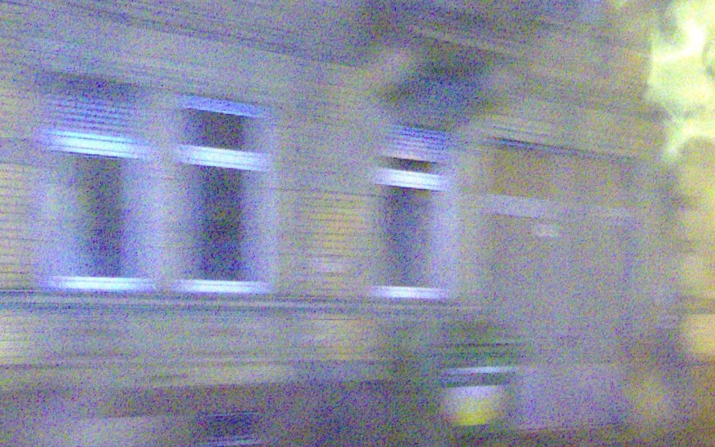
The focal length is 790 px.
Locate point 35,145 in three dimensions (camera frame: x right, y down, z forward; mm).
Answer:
(-2959, -664, 8223)

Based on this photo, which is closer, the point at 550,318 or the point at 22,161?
the point at 22,161

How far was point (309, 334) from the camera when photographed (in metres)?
8.92

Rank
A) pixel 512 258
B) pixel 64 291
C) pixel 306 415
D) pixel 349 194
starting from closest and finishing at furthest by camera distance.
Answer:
pixel 64 291, pixel 306 415, pixel 349 194, pixel 512 258

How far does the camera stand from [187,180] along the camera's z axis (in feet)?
30.6

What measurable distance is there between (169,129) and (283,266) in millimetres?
1758

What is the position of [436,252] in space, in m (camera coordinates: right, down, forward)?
(1.00, 0.34, 9.87)

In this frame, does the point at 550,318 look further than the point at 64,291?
Yes

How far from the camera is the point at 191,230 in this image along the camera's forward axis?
928 centimetres

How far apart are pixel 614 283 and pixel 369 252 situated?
13.2 feet

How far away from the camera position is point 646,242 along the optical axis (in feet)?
35.5

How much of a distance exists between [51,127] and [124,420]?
112 inches

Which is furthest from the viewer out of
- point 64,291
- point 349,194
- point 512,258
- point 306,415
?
point 512,258

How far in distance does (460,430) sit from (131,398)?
3.29 meters

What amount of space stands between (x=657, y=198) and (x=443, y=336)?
456cm

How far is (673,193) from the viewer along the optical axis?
10928mm

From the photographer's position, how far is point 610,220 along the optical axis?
10946 millimetres

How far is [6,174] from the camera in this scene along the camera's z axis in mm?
8106

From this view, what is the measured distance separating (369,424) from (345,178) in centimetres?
270

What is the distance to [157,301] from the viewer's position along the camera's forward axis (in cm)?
836

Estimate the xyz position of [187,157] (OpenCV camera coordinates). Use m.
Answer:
(-1.75, -0.65, 8.98)

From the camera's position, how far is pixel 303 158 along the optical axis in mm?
9060

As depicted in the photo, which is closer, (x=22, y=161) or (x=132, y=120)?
(x=22, y=161)
